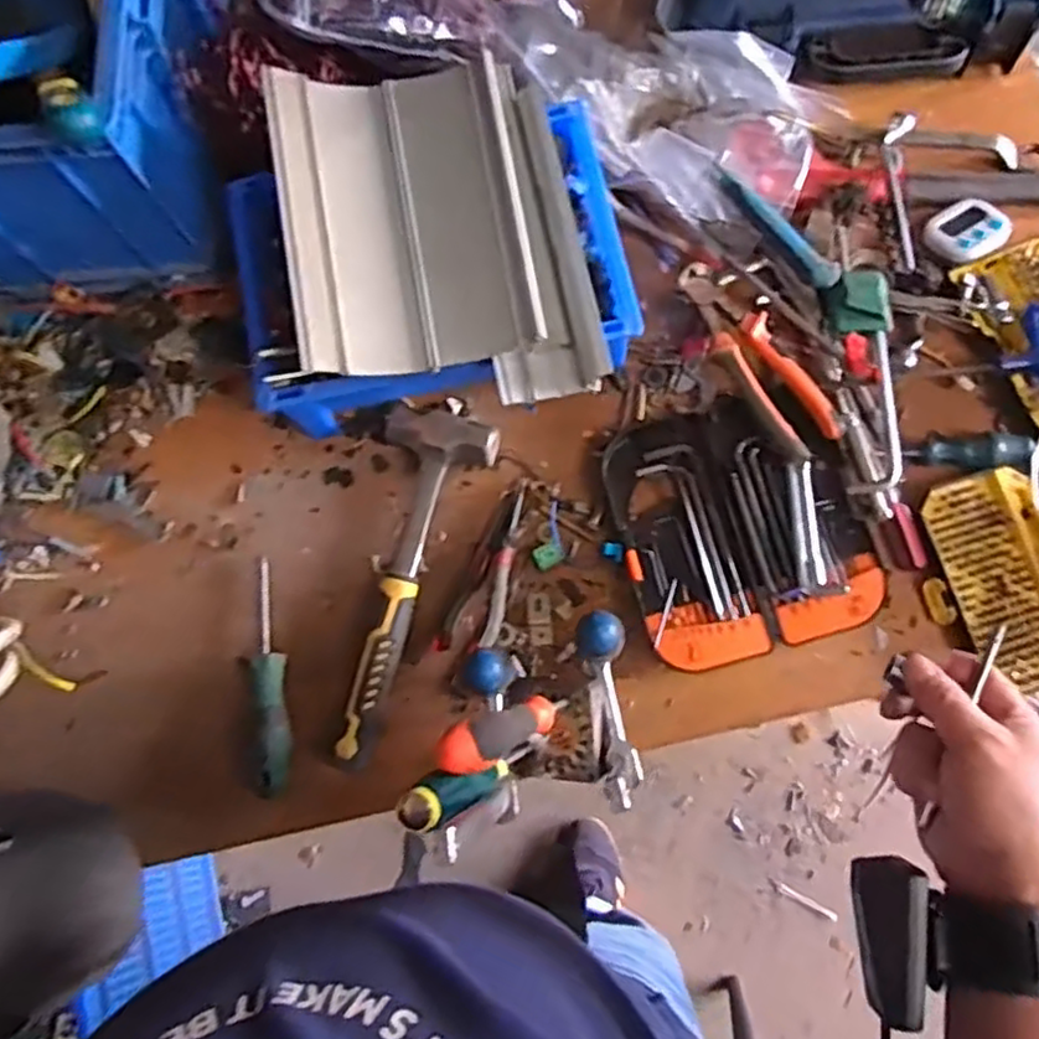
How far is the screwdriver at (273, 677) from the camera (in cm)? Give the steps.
Opposite edges: (259, 562), (278, 794)
Physical size across the view ≈ 18.9 cm
Size in pixels = √((278 - 259)² + (794 - 562)²) = 233 px
Focal length ≈ 800 px
Distance = focal length · physical size / size in pixels = 800 · 18.9 / 233 = 64.9 cm
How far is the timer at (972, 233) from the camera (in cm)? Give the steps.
Opposite edges: (927, 249), (1005, 213)
Physical size across the view ≈ 8.1 cm
Size in pixels = √((1005 - 927)² + (249 - 213)²) = 86 px
Distance = focal length · physical size / size in pixels = 800 · 8.1 / 86 = 75.3 cm
